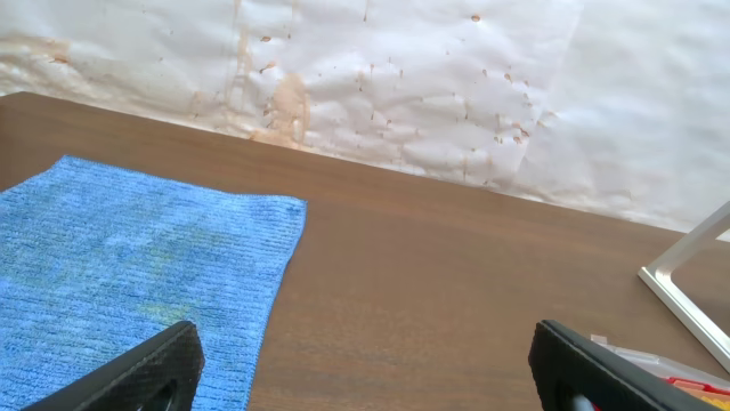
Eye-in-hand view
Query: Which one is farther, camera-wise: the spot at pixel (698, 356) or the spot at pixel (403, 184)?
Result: The spot at pixel (403, 184)
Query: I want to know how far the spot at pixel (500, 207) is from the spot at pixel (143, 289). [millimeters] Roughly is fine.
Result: 495 millimeters
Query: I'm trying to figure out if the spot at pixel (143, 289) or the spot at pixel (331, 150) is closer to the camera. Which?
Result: The spot at pixel (143, 289)
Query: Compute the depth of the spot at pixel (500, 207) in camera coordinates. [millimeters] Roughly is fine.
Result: 585 millimeters
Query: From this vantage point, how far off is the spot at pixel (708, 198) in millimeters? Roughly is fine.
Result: 628 millimeters
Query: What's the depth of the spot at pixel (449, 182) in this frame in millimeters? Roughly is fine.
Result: 625 millimeters
